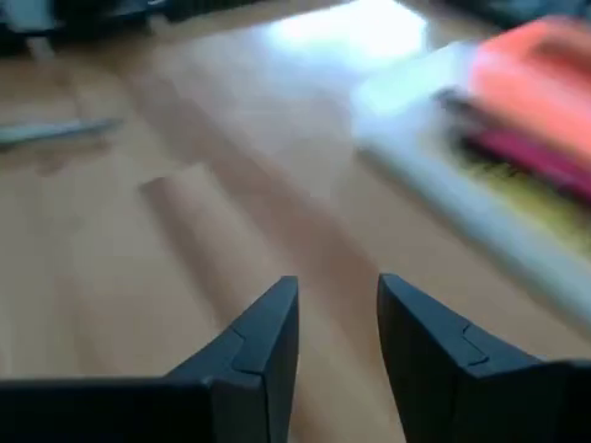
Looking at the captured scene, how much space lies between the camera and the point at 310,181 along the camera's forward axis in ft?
0.84

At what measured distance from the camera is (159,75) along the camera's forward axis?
1.135 feet

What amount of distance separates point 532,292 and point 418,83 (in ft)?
0.58

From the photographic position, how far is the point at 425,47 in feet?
1.30

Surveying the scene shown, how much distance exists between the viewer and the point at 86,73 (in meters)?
0.35

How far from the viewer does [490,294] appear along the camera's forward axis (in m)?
0.20

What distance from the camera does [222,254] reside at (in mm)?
216

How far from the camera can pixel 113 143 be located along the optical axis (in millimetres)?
280

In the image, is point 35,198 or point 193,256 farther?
point 35,198

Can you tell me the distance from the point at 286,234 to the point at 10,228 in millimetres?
157

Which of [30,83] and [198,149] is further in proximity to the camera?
[30,83]

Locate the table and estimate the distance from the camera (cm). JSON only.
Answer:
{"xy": [336, 295], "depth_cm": 20.0}

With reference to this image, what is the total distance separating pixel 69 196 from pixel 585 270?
0.30 meters

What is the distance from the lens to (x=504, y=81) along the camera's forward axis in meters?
0.30

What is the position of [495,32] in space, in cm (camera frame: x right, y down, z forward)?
(21.5, -20.3, 42.6)

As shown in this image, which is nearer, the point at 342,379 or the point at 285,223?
the point at 342,379

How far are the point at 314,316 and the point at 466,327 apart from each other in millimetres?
125

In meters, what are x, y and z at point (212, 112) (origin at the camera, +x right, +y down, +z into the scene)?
(-0.064, -0.084, 0.309)
